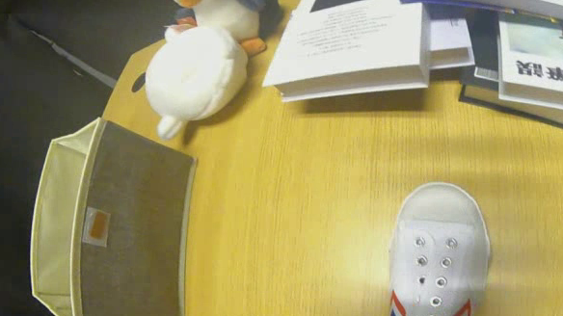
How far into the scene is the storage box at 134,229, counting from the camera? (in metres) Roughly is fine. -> about 0.35 m
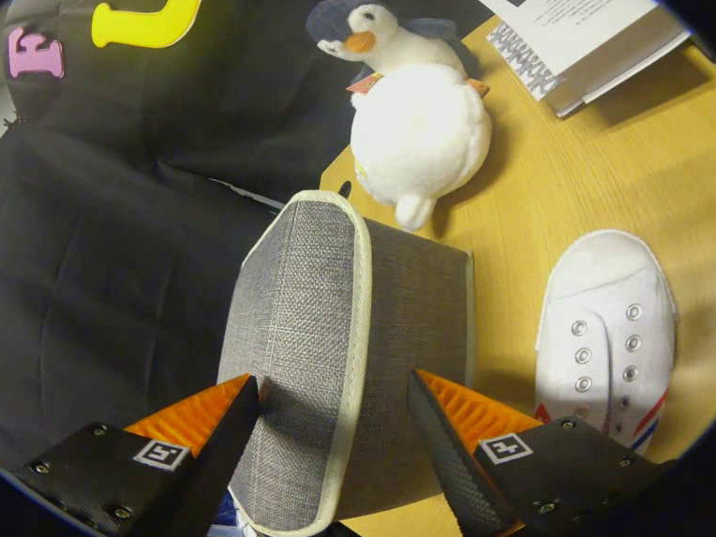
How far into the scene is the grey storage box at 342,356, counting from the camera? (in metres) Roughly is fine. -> about 0.14 m
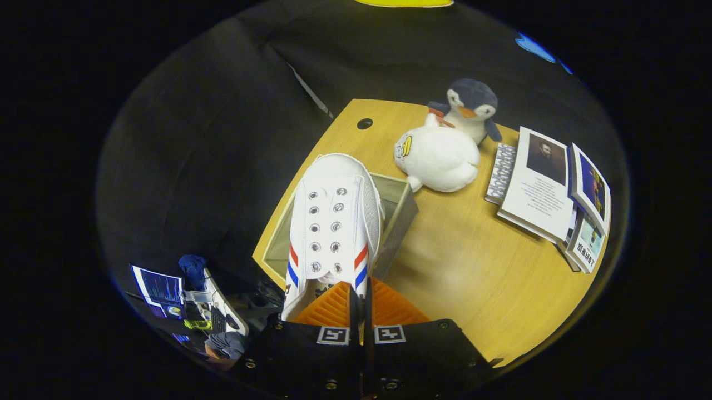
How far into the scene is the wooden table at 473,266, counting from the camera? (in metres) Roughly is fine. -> about 0.32 m
